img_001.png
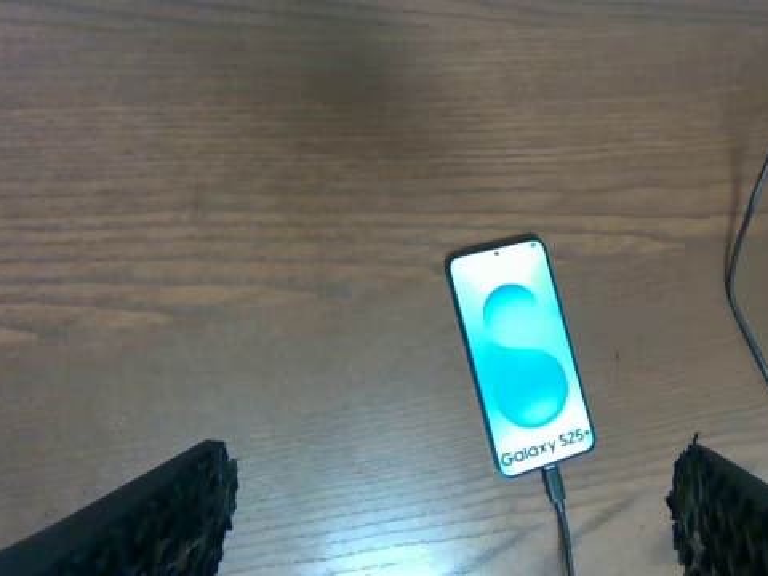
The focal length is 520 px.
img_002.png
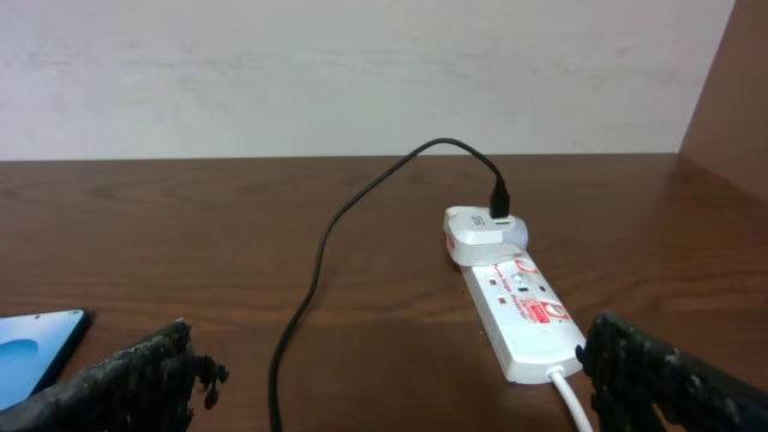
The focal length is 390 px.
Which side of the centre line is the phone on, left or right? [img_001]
Right
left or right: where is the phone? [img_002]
Left
